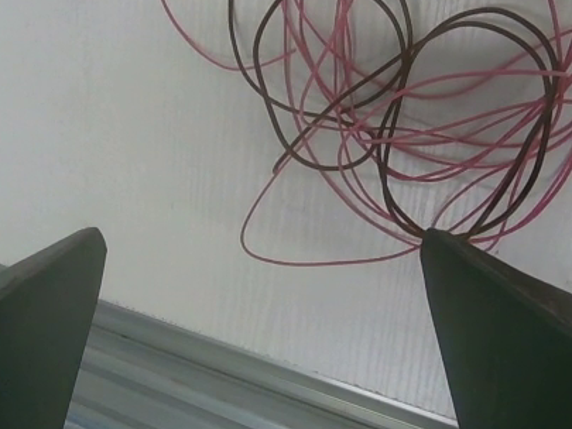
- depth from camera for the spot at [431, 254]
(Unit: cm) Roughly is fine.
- About 15 cm.
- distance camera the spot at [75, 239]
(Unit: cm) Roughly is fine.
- Estimated at 13 cm.
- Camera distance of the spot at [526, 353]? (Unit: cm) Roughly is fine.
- Depth: 9 cm.
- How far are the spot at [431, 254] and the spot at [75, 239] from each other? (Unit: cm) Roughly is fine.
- approx 9 cm
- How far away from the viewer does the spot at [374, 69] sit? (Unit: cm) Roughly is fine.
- I'd estimate 22 cm.
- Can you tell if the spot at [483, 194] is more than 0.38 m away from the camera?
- No.
